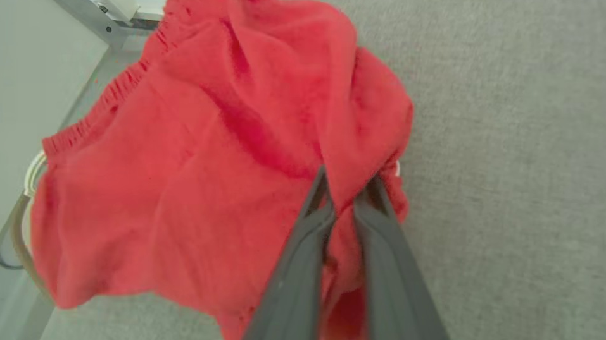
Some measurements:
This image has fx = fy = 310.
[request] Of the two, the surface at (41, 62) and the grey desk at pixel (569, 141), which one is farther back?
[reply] surface at (41, 62)
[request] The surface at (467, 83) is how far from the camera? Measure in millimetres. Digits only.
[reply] 142
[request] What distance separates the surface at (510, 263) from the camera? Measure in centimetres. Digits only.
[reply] 10.9
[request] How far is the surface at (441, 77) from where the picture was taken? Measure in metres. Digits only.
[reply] 0.148
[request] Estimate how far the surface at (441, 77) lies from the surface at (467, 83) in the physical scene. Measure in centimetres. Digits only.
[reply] 1.3
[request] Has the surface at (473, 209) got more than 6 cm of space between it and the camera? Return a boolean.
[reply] true
